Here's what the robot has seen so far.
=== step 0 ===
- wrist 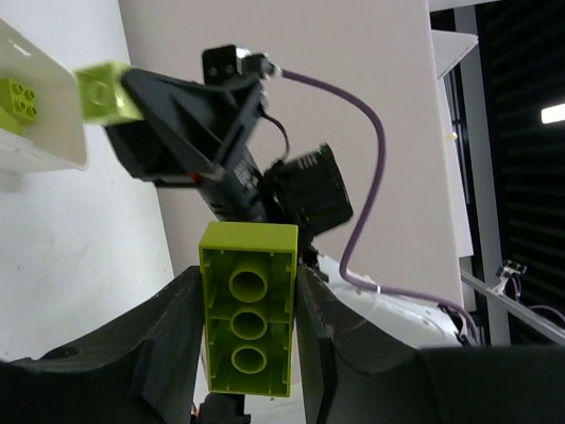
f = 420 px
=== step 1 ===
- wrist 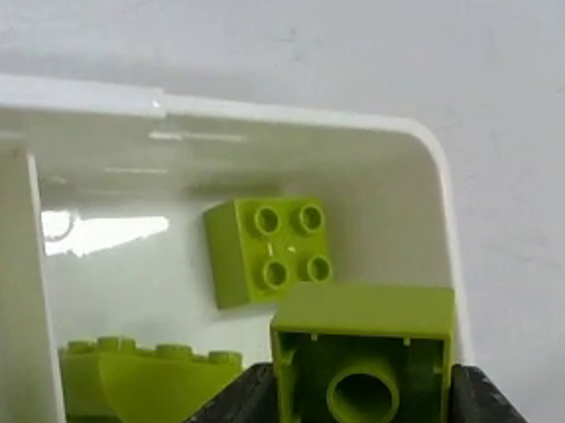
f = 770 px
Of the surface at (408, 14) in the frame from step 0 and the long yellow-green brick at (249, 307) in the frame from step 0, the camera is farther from the surface at (408, 14) in the frame from step 0.
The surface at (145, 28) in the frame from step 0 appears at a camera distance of 77 cm.
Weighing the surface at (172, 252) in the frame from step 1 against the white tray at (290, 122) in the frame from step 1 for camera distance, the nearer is the white tray at (290, 122) in the frame from step 1.
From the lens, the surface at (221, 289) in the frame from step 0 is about 14 cm away.
